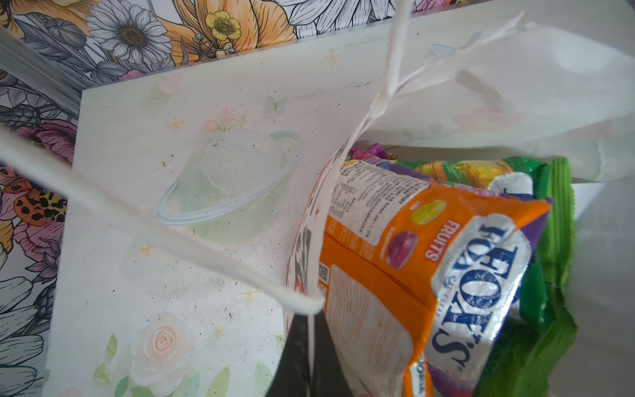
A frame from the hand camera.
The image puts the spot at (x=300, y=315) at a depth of 8.7 cm.
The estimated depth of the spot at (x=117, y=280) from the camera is 35.5 cm.
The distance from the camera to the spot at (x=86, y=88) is 49.1 cm.
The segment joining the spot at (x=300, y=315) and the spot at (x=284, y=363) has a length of 2.1 cm.
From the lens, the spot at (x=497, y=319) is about 10.6 cm away.
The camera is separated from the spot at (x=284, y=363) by 6.6 cm.
